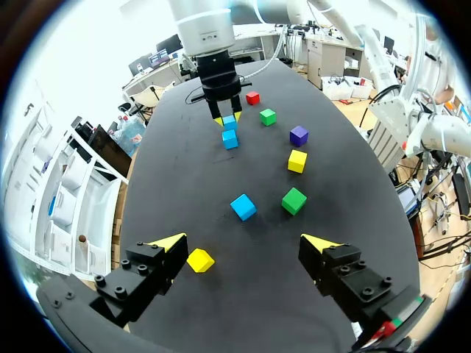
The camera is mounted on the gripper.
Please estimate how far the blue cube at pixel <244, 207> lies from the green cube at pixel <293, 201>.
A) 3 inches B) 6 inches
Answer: A
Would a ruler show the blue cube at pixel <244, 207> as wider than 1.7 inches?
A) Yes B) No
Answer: B
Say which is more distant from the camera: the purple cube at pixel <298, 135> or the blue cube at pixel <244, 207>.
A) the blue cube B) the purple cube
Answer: B
